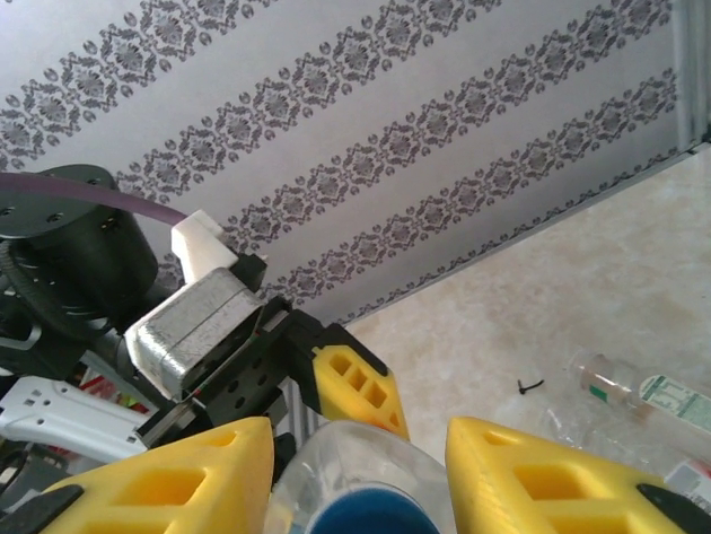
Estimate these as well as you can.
Check if the surface at (650,143) is closer to camera than the surface at (411,429). (yes/no)
Answer: no
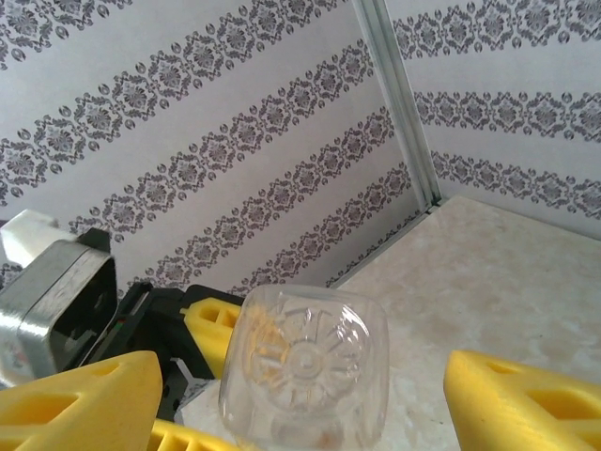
Check if the surface at (171,152) is closer to camera than the surface at (11,318). (yes/no)
Answer: no
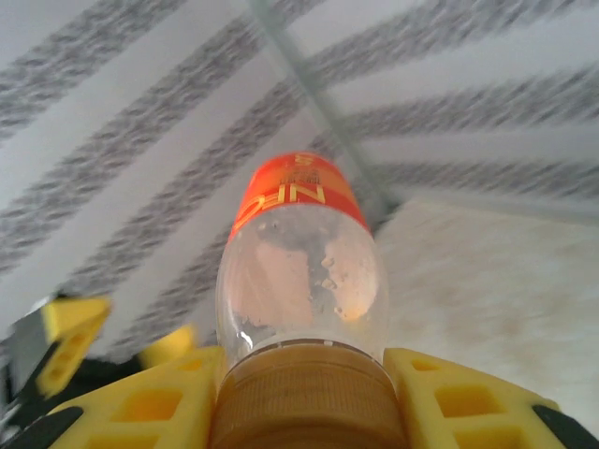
Check if the surface at (116,248) is closer to camera than the surface at (508,290). (yes/no)
Answer: no
